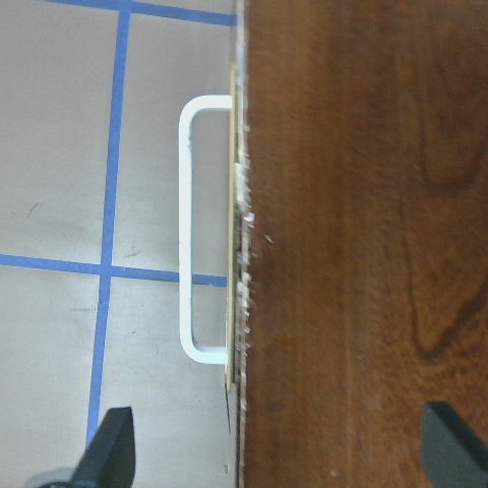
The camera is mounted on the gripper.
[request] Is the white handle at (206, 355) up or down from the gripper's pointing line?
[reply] down
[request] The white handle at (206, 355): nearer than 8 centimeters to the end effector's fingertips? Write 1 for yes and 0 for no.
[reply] 0
